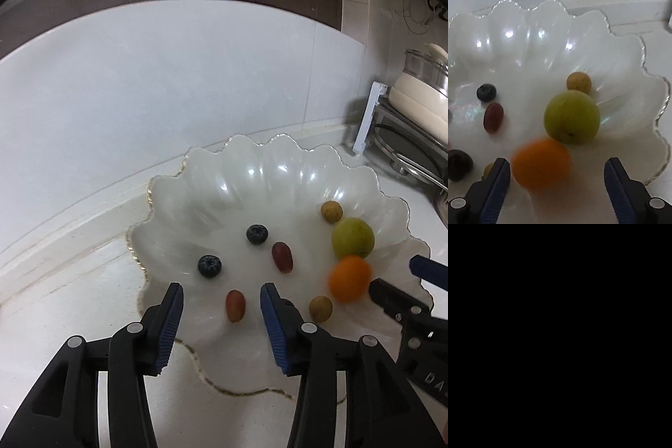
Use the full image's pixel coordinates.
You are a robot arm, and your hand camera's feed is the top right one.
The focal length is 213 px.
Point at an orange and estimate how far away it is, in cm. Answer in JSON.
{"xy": [542, 163], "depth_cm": 14.6}
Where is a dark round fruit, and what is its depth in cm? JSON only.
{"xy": [457, 164], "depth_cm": 16.3}
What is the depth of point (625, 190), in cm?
8.4
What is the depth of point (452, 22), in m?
0.23
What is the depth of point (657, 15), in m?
0.34
